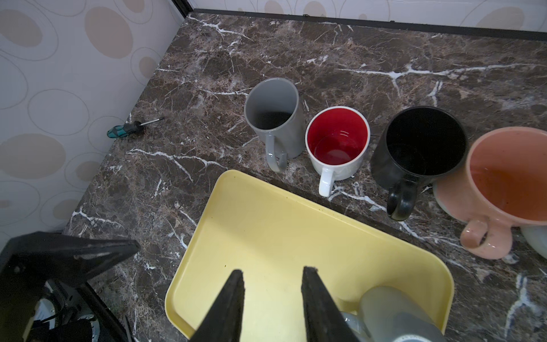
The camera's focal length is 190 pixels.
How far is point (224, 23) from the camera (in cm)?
52.4
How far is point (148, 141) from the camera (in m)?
0.486
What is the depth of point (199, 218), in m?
0.381
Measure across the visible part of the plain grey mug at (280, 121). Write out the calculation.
Real size ≈ 7.0 cm
Edges: (257, 134), (303, 110)
Apparent size = √((303 − 257)² + (134 − 110)²) = 52 px
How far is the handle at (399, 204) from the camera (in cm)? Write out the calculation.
Real size ≈ 5.0 cm
Edges: (395, 220), (407, 179)
Apparent size = √((407 − 395)² + (220 − 179)²) = 43 px
Distance from the camera = focal length × real size / apparent size = 190 × 5.0 / 43 = 22.1 cm
